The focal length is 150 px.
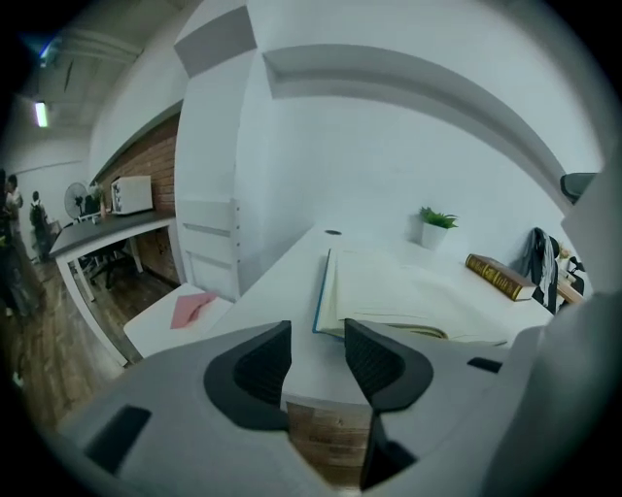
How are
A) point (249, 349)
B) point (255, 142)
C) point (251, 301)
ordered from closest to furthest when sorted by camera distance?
point (249, 349), point (251, 301), point (255, 142)

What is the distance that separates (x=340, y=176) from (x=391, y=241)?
0.340 meters

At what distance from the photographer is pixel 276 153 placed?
56.9cm

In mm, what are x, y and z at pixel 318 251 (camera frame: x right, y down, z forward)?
(12, 10, 392)

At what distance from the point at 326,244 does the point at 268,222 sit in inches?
14.28

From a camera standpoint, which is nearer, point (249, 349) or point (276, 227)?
point (249, 349)

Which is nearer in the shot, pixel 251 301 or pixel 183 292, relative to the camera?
pixel 251 301

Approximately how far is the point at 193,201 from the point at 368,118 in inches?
30.74

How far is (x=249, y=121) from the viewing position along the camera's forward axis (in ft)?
1.343

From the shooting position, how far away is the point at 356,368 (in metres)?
0.088

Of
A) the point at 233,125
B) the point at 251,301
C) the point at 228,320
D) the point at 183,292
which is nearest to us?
the point at 228,320

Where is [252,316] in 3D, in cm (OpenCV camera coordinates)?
(-8.3, 9.3, 17.9)

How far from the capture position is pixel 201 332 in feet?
1.347

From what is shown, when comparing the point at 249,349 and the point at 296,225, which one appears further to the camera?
the point at 296,225

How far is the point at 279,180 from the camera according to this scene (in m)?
0.606

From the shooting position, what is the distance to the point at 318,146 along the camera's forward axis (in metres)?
0.532

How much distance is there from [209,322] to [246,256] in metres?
0.303

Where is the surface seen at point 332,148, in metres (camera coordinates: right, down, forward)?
(0.077, -0.408, 0.525)

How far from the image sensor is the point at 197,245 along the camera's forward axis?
0.547m

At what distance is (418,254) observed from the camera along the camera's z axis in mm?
446

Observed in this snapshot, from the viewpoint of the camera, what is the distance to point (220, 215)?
473 mm

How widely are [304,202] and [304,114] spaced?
390 millimetres

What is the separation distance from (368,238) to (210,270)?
709 mm
